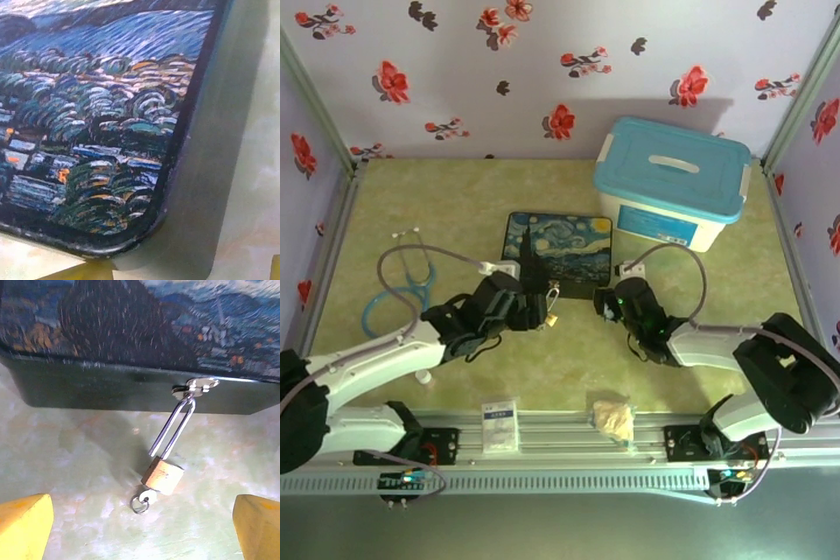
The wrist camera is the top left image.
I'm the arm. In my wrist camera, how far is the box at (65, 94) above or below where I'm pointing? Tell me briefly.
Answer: The box at (65, 94) is 4.6 cm up.
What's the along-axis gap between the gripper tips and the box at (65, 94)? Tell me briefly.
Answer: 2.3 cm more.
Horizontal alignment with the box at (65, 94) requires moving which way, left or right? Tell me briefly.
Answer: I'm going with left.
